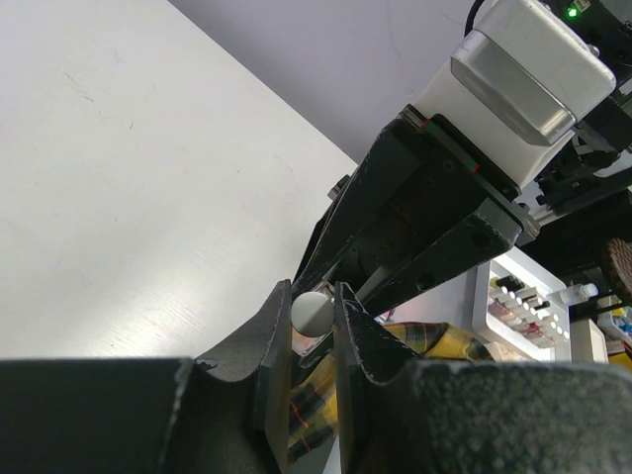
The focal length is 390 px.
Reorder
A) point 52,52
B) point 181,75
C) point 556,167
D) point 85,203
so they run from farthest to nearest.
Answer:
point 181,75
point 52,52
point 85,203
point 556,167

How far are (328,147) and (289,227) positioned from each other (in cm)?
22.5

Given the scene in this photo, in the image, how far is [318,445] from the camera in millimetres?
501

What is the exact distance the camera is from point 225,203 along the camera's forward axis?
24.51 inches

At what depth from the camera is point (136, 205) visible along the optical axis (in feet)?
1.796

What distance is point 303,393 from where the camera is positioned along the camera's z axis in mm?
507

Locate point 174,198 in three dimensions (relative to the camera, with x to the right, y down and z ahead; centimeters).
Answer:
(-21.2, -5.8, 58.1)

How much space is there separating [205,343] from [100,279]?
0.155 meters

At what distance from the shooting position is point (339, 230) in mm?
186

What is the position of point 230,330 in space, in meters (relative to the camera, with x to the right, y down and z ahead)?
(-0.119, 0.130, 0.542)

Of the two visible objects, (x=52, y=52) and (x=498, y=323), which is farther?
(x=498, y=323)

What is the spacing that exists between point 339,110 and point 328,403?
0.583m

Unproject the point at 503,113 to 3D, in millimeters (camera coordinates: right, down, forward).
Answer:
(62, -41, 127)

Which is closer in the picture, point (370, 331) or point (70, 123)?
point (370, 331)

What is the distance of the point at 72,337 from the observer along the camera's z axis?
1.446 feet

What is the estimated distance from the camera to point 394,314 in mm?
697

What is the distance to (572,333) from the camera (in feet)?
6.514

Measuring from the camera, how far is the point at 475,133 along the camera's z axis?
0.161 metres

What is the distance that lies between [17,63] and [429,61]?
25.11 inches

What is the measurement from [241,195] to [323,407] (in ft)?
1.151

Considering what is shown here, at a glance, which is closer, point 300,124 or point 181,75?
point 181,75

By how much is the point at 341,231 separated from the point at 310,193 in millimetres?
545

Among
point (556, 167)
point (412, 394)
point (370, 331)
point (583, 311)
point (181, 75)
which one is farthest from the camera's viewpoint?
point (583, 311)
